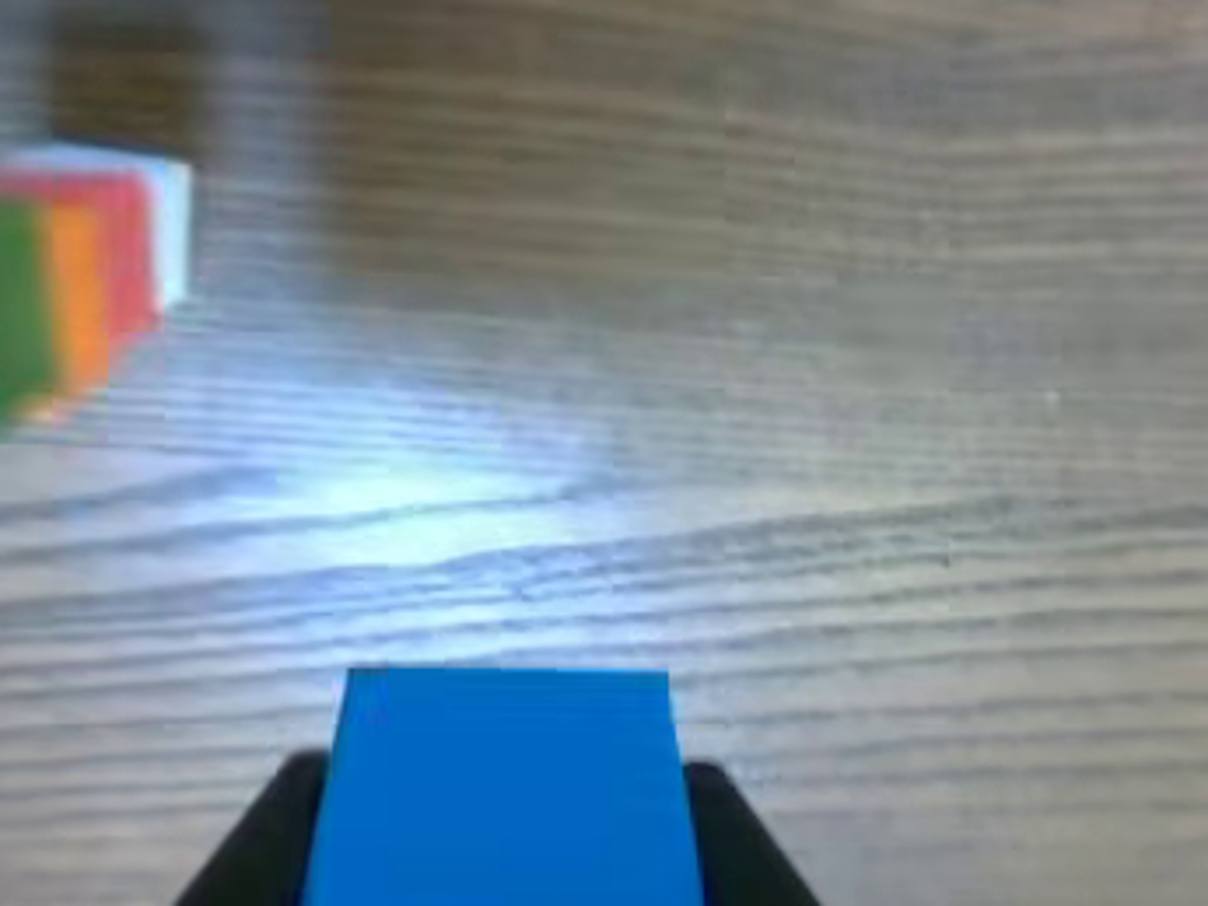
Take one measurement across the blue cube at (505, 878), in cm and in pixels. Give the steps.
Real span ~ 2.5 cm
Opposite edges: (306, 878), (698, 878)
Apparent span = 698 - 306 = 392 px
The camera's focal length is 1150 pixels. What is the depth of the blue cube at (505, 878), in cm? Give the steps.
Depth = focal length * real span / apparent span = 1150 * 2.5 / 392 = 7.3 cm
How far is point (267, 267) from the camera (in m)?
0.22
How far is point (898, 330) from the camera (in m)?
0.23
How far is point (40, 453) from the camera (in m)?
0.23
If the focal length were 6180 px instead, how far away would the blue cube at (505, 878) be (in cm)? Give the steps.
Depth = focal length * real span / apparent span = 6180 * 2.5 / 392 = 39.4 cm
